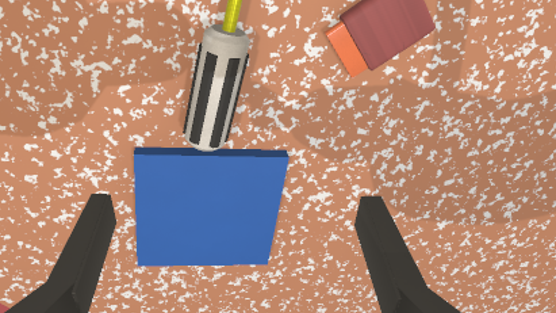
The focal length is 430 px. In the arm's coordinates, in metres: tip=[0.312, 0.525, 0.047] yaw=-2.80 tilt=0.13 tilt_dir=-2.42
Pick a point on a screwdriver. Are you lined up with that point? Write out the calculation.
Screwdriver: pixel (219, 72)
Spot straight below the gripper: (208, 66)
Gap right in the image ≈ 0.005 m
Gap up in the image ≈ -0.003 m
Image right, in the arm's axes = (cos(yaw), sin(yaw)) = (cos(-2.80), sin(-2.80)) = (-0.942, -0.335)
Image up, in the arm's axes = (-sin(yaw), cos(yaw)) = (0.335, -0.942)
Move = gap right × image right + gap up × image up = 0.005 × (-0.942, -0.335) + (-0.003) × (0.335, -0.942) = (-0.006, 0.001) m
Target = tip + move = (0.312, 0.525) + (-0.006, 0.001) = (0.306, 0.526) m
Distance to move = √((-0.006)² + 0.001²) = 0.006 m
Lined up (within 0.02 m)? 0.006 < 0.02, so yes
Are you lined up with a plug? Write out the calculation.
Plug: pixel (380, 25)
Spot straight below the gripper: (208, 66)
Gap right in the image ≈ 0.089 m
Gap up in the image ≈ 0.012 m
Image right, in the arm's axes = (cos(yaw), sin(yaw)) = (cos(-2.80), sin(-2.80)) = (-0.942, -0.335)
Image up, in the arm's axes = (-sin(yaw), cos(yaw)) = (0.335, -0.942)
Move = gap right × image right + gap up × image up = 0.089 × (-0.942, -0.335) + 0.012 × (0.335, -0.942) = (-0.080, -0.041) m
Target = tip + move = (0.312, 0.525) + (-0.080, -0.041) = (0.232, 0.484) m
Distance to move = √((-0.080)² + (-0.041)²) = 0.090 m
Lined up (within 0.02 m)? 0.090 ≥ 0.02, so no
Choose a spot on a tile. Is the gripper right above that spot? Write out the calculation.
Tile: pixel (207, 205)
Spot straight below the gripper: (208, 66)
Gap right in the image ≈ -0.003 m
Gap up in the image ≈ -0.100 m
Image right, in the arm's axes = (cos(yaw), sin(yaw)) = (cos(-2.80), sin(-2.80)) = (-0.942, -0.335)
Image up, in the arm's axes = (-sin(yaw), cos(yaw)) = (0.335, -0.942)
Move = gap right × image right + gap up × image up = -0.003 × (-0.942, -0.335) + (-0.100) × (0.335, -0.942) = (-0.031, 0.095) m
Target = tip + move = (0.312, 0.525) + (-0.031, 0.095) = (0.281, 0.620) m
Distance to move = √((-0.031)² + 0.095²) = 0.100 m
Lined up (within 0.02 m)? 0.100 ≥ 0.02, so no
